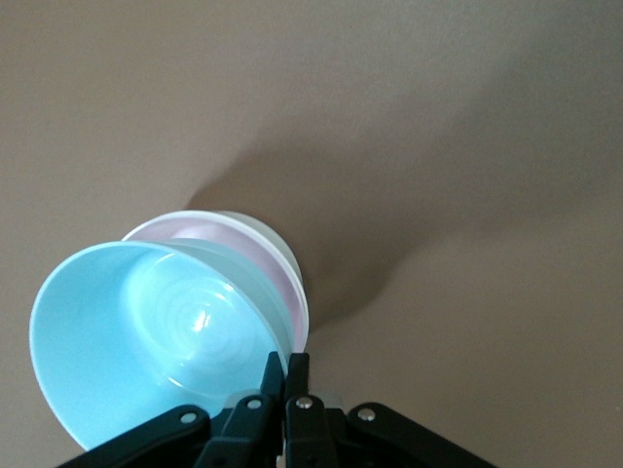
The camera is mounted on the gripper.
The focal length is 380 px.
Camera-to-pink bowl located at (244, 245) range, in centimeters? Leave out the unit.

21.7

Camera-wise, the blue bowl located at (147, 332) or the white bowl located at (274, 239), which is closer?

blue bowl

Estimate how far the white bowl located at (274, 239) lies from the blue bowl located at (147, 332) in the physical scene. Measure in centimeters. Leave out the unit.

8.9

